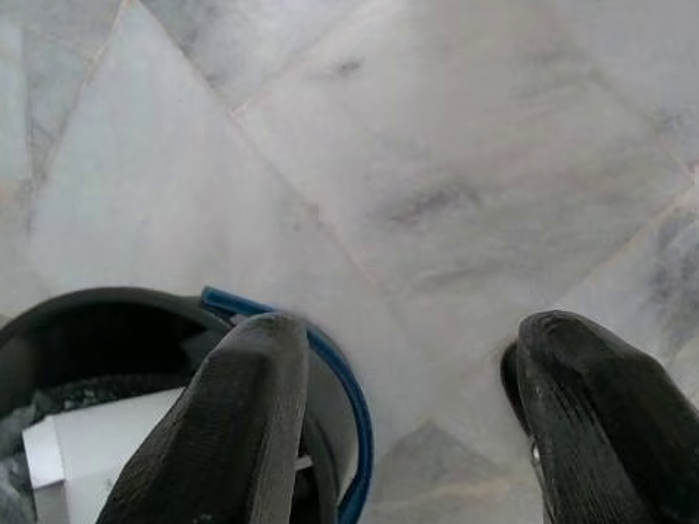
Straight-line distance, the surface at (616, 18) to the surface at (439, 179): 233 mm.
Comparing the surface at (60, 78) with the surface at (643, 263), the nearer to the camera is the surface at (643, 263).
The surface at (431, 463) sits 623 mm from the camera.
